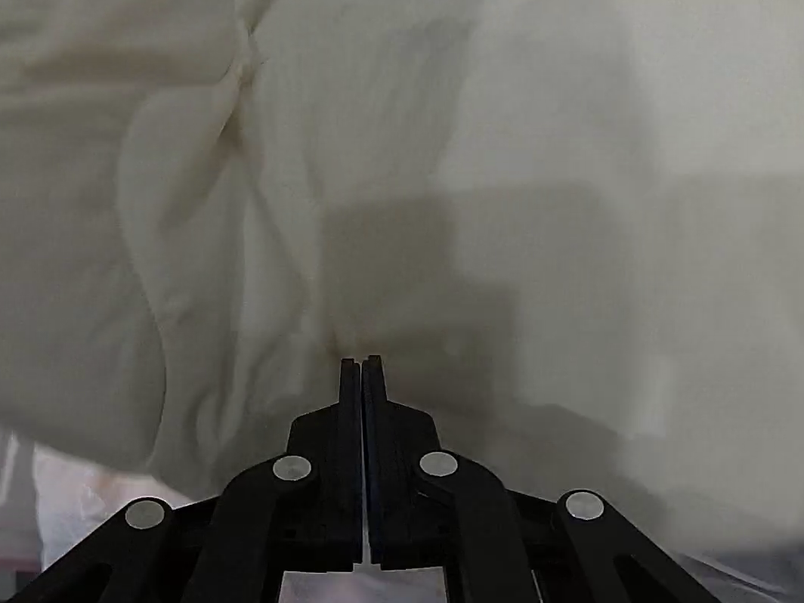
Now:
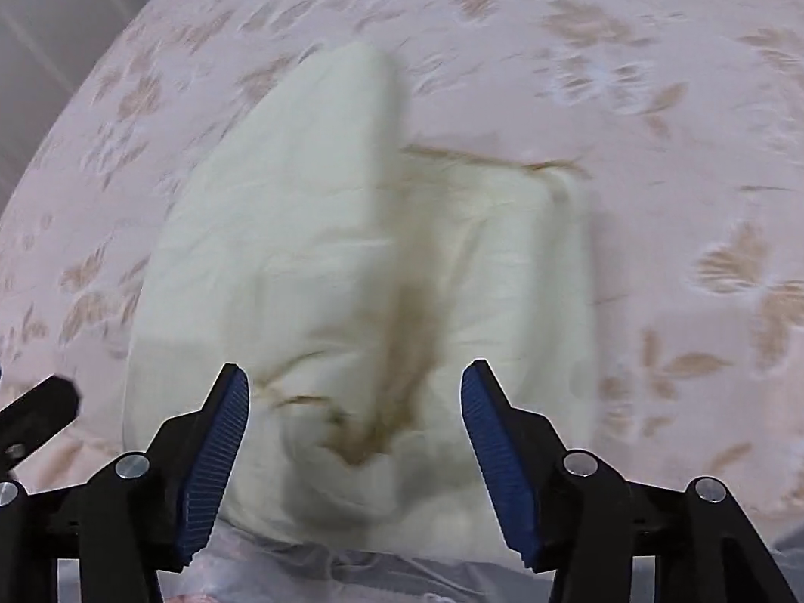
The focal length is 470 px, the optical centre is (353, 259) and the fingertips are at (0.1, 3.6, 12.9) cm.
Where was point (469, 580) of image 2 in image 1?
[789, 575]
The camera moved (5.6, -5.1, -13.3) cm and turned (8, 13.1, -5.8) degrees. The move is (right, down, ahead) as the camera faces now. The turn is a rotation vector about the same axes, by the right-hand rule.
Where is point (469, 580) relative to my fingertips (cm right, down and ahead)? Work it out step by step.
In image 1: (789, 575)
Lens distortion: too large to triangulate
Depth ≈ 22.8 cm
Right of the camera ≈ 7.0 cm
Down from the camera ≈ 19.4 cm
Offset = (right, down, depth) - fingertips = (7.0, 19.4, 22.8) - (0.1, 3.6, 12.9) = (6.9, 15.8, 9.9) cm
Between the fingers? no
